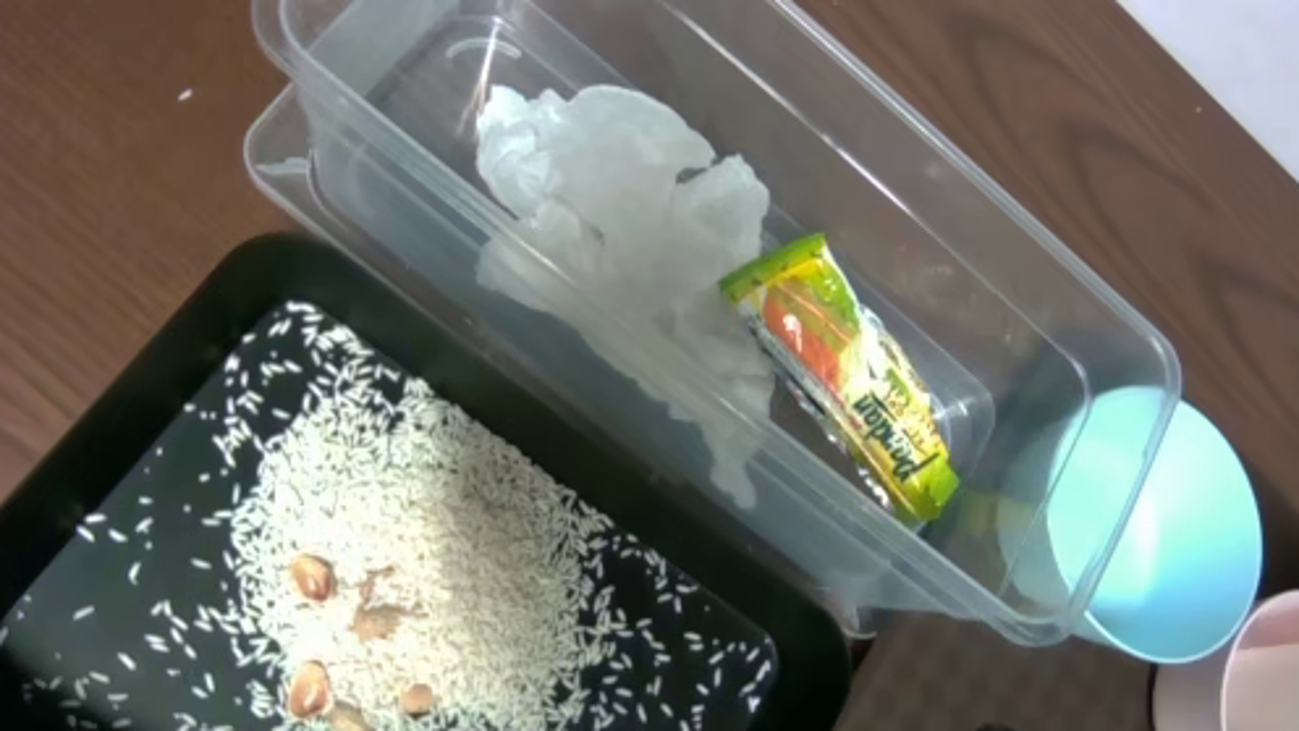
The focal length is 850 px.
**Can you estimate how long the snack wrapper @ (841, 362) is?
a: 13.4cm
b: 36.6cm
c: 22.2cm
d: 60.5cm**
a

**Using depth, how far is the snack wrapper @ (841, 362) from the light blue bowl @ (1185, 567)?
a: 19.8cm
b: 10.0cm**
a

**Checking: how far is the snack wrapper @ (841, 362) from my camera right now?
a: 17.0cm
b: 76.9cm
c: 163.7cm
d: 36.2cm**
d

